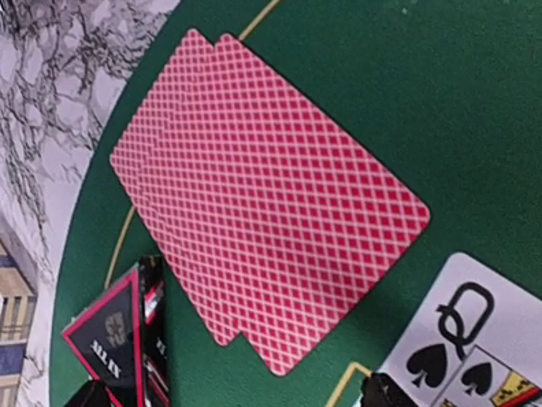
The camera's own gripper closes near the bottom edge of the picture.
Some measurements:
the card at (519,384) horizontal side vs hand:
Right.
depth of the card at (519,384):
8.3 centimeters.
